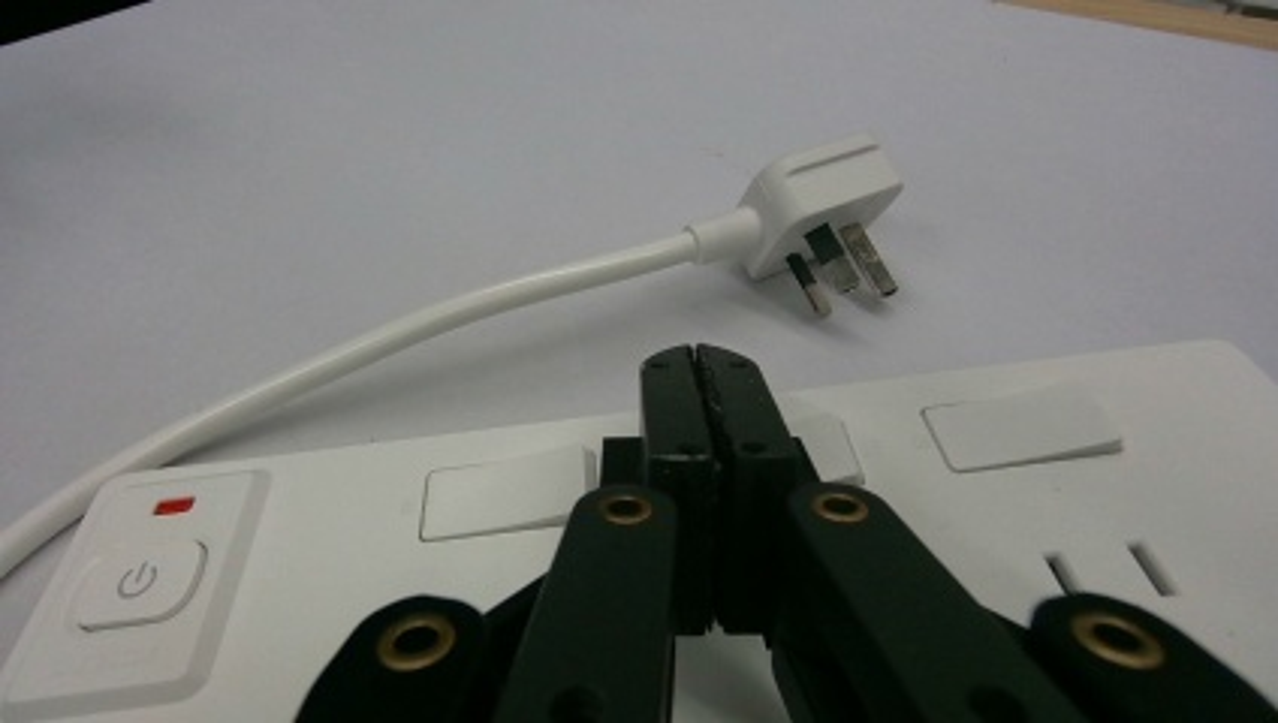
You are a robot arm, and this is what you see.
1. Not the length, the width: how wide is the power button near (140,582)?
1.9 centimeters
